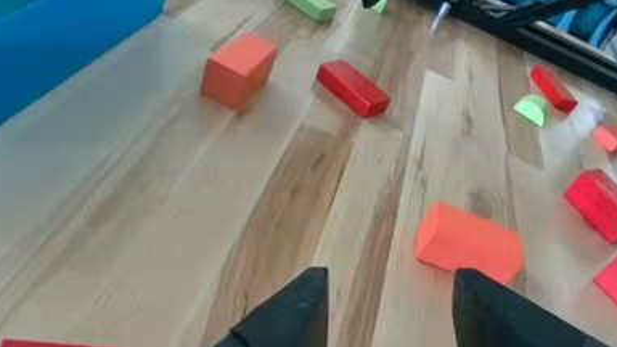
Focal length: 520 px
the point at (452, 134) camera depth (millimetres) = 464
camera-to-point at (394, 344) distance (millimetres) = 274
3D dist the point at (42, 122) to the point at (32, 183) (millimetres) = 50
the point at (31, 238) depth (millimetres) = 258
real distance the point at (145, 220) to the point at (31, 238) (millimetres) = 54
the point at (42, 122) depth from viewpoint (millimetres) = 315
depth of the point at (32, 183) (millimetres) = 281
